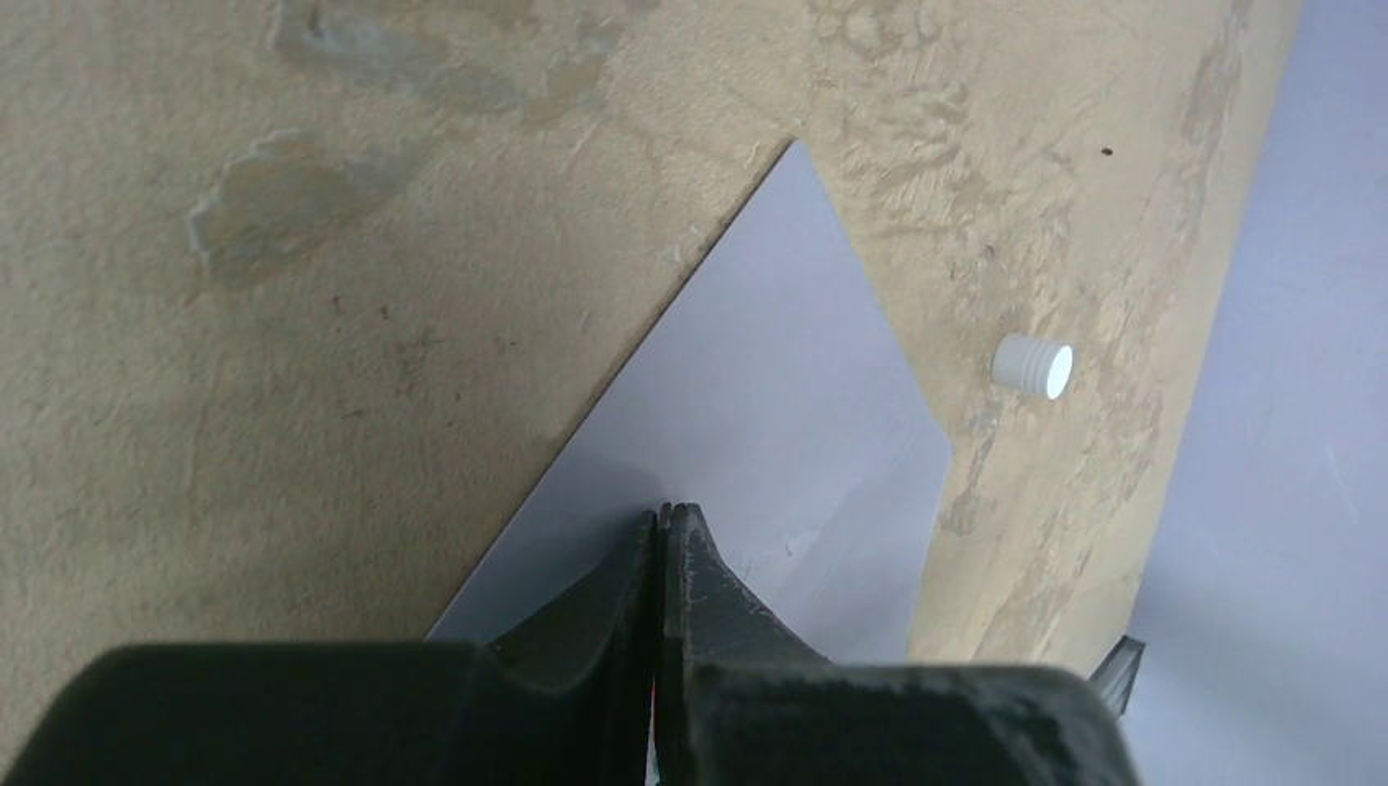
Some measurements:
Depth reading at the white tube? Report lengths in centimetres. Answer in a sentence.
The picture puts the white tube at a depth of 24.4 centimetres.
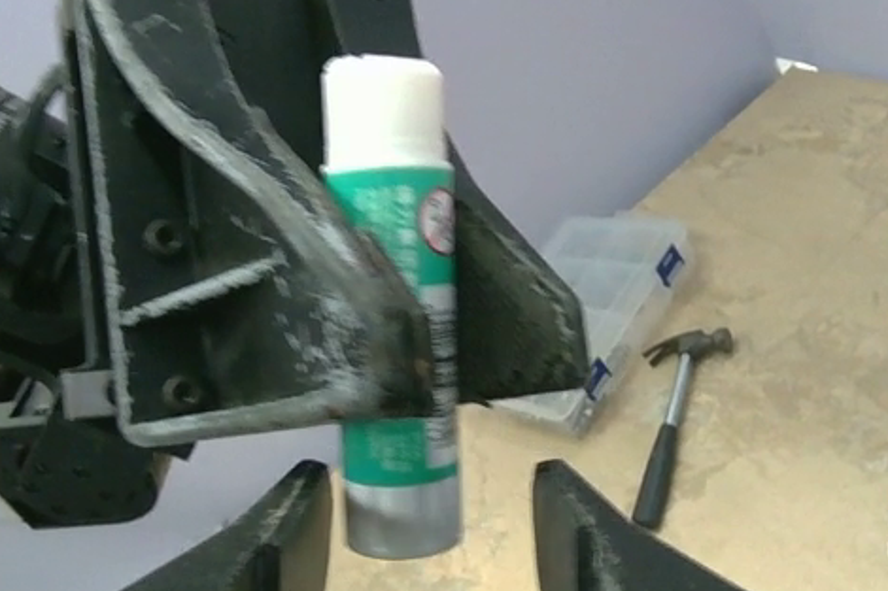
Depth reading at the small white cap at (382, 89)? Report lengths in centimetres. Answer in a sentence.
The picture puts the small white cap at (382, 89) at a depth of 11.7 centimetres.
